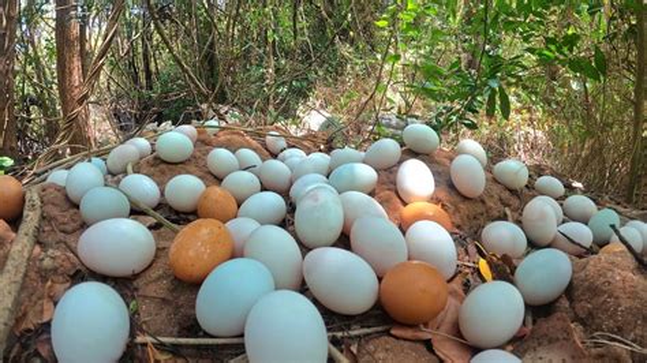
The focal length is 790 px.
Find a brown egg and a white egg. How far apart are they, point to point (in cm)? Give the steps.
Brown egg: at (414, 292), depth ≈ 56.1 cm
White egg: at (231, 295), depth ≈ 54.4 cm
Difference across the image ≈ 12.8 cm
Depth difference = 56.1 - 54.4 = 1.7 cm
Straight-line distance = √(difference across the image² + depth difference²) = √(12.8² + 1.7²) = 12.9 cm
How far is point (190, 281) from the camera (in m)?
0.60
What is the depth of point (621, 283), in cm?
60.1
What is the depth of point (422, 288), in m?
0.56
